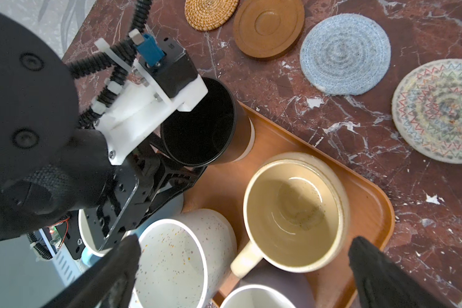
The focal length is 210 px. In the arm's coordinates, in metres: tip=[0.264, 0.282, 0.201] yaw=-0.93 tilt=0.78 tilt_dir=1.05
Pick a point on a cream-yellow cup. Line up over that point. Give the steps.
Cream-yellow cup: pixel (296, 204)
Going straight down, the gripper lands at: (293, 203)
Error right in the picture ≈ 0.004 m
Error up in the picture ≈ -0.002 m
Picture right, in the arm's axes = (cos(yaw), sin(yaw)) = (cos(-0.93), sin(-0.93)) = (0.598, -0.802)
Picture up, in the arm's axes = (-sin(yaw), cos(yaw)) = (0.802, 0.598)
Move = error right * picture right + error up * picture up = 0.004 * (0.598, -0.802) + (-0.002) * (0.802, 0.598) = (0.001, -0.004) m
Goal = tip + move = (0.264, 0.282) + (0.001, -0.004) = (0.265, 0.278) m
Length of the move = sqrt(0.001^2 + (-0.004)^2) = 0.004 m
Lined up to begin with (within 0.02 m)? 0.004 < 0.02, so yes
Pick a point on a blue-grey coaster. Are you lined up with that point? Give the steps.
Blue-grey coaster: pixel (346, 47)
Going straight down, the gripper lands at: (293, 203)
Error right in the picture ≈ 0.079 m
Error up in the picture ≈ 0.183 m
Picture right, in the arm's axes = (cos(yaw), sin(yaw)) = (cos(-0.93), sin(-0.93)) = (0.598, -0.802)
Picture up, in the arm's axes = (-sin(yaw), cos(yaw)) = (0.802, 0.598)
Move = error right * picture right + error up * picture up = 0.079 * (0.598, -0.802) + 0.183 * (0.802, 0.598) = (0.194, 0.046) m
Goal = tip + move = (0.264, 0.282) + (0.194, 0.046) = (0.458, 0.328) m
Length of the move = sqrt(0.194^2 + 0.046^2) = 0.199 m
Lined up (within 0.02 m)? 0.199 >= 0.02, so no
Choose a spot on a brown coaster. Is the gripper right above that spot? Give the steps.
Brown coaster: pixel (271, 15)
Going straight down, the gripper lands at: (293, 203)
Error right in the picture ≈ -0.016 m
Error up in the picture ≈ 0.253 m
Picture right, in the arm's axes = (cos(yaw), sin(yaw)) = (cos(-0.93), sin(-0.93)) = (0.598, -0.802)
Picture up, in the arm's axes = (-sin(yaw), cos(yaw)) = (0.802, 0.598)
Move = error right * picture right + error up * picture up = -0.016 * (0.598, -0.802) + 0.253 * (0.802, 0.598) = (0.193, 0.164) m
Goal = tip + move = (0.264, 0.282) + (0.193, 0.164) = (0.457, 0.446) m
Length of the move = sqrt(0.193^2 + 0.164^2) = 0.253 m
Lined up (within 0.02 m)? 0.253 >= 0.02, so no
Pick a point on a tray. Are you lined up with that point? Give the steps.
Tray: pixel (216, 192)
Going straight down, the gripper lands at: (293, 203)
Error right in the picture ≈ -0.107 m
Error up in the picture ≈ 0.010 m
Picture right, in the arm's axes = (cos(yaw), sin(yaw)) = (cos(-0.93), sin(-0.93)) = (0.598, -0.802)
Picture up, in the arm's axes = (-sin(yaw), cos(yaw)) = (0.802, 0.598)
Move = error right * picture right + error up * picture up = -0.107 * (0.598, -0.802) + 0.010 * (0.802, 0.598) = (-0.056, 0.092) m
Goal = tip + move = (0.264, 0.282) + (-0.056, 0.092) = (0.208, 0.374) m
Length of the move = sqrt((-0.056)^2 + 0.092^2) = 0.108 m
Lined up (within 0.02 m)? 0.108 >= 0.02, so no
